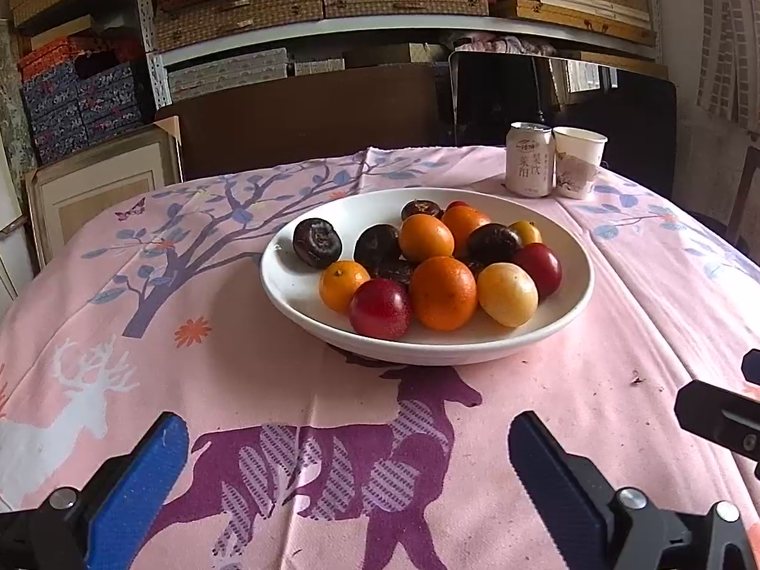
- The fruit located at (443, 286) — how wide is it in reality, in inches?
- Somewhere near 1.6 in.
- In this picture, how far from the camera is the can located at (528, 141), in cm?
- It's 41.0 cm away.
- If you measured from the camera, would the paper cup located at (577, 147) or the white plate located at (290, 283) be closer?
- The closer one is the white plate.
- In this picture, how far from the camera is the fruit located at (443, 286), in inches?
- 8.9 in.
